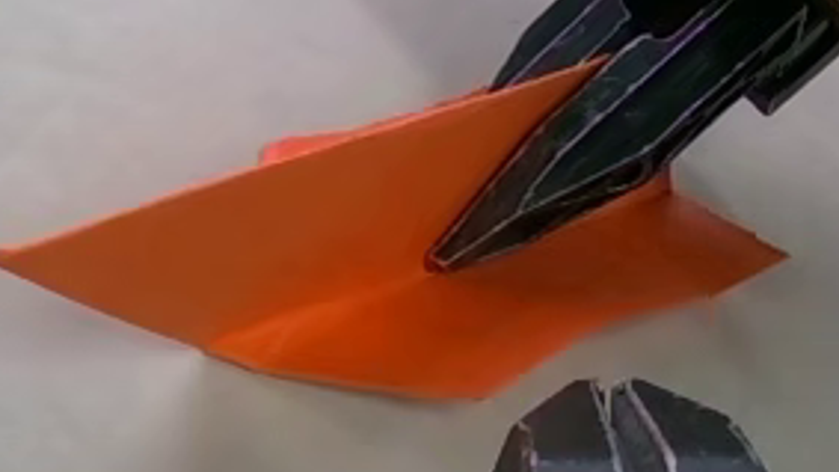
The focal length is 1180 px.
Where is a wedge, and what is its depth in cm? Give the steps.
Pixel: (315, 244)
Endpoints: (351, 133), (420, 397)
Span in the image = √((420 − 351)² + (397 − 133)²) = 273 px
True span ≈ 4.1 cm
Distance from the camera = focal length × true span ÷ span in the image = 1180 × 4.1 ÷ 273 = 17.7 cm
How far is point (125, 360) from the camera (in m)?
0.183
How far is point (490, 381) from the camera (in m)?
0.188
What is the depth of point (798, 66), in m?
0.211
